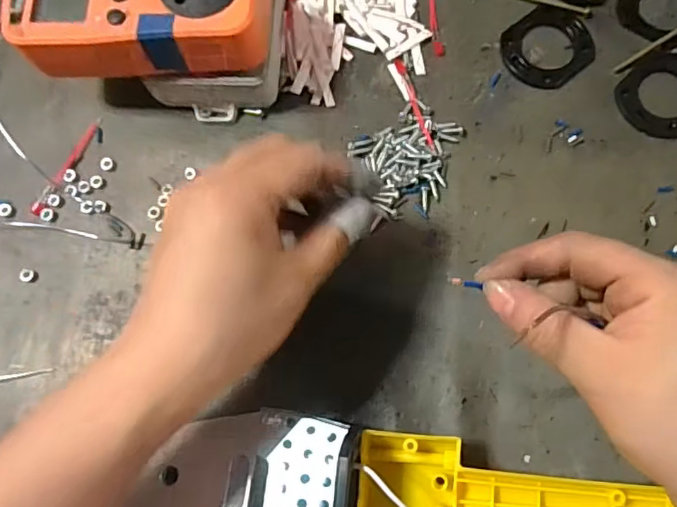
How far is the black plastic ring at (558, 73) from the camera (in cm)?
33.8
